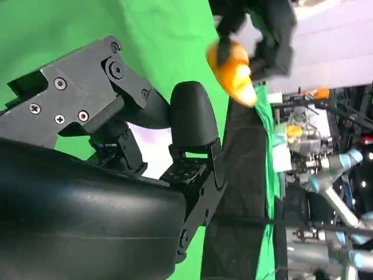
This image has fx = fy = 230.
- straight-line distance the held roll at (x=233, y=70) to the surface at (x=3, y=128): 21.3 cm
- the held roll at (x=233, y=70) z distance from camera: 23.5 cm
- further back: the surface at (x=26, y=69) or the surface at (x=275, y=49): The surface at (x=275, y=49)
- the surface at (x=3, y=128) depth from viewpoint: 5.8 cm
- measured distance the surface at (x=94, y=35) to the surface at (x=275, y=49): 20.7 cm
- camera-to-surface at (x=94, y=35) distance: 26.9 cm
